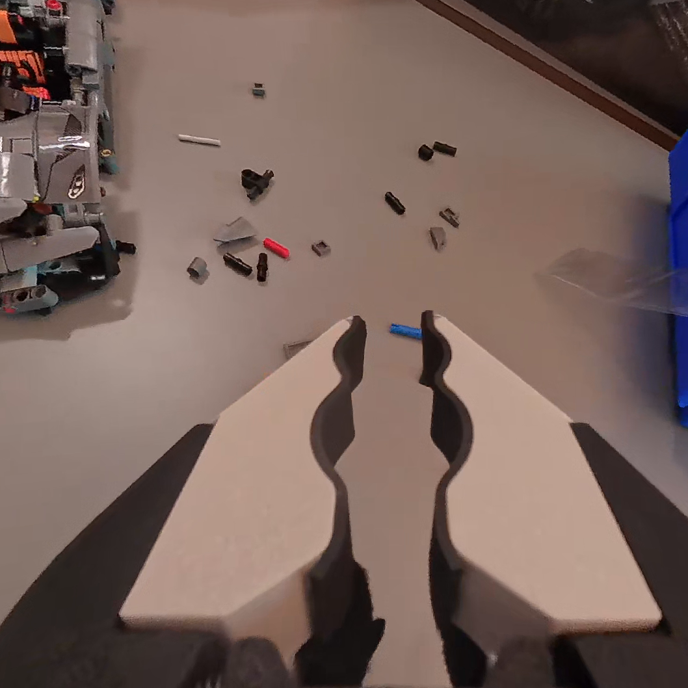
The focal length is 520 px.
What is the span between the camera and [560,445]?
85 millimetres

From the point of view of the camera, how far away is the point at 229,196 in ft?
1.048

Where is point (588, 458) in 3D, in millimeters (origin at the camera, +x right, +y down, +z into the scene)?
(41, 19, 82)

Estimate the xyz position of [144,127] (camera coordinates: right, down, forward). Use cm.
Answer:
(-11.8, -13.0, 34.0)

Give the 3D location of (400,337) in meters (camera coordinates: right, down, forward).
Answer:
(0.033, -0.003, 0.281)

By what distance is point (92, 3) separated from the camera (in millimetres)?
322

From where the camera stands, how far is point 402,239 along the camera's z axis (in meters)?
0.317

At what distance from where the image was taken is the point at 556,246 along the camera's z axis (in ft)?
1.078

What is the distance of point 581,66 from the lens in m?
0.428

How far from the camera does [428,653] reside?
204 mm

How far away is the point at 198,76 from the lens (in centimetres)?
37.0

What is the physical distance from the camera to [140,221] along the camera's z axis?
0.302 metres
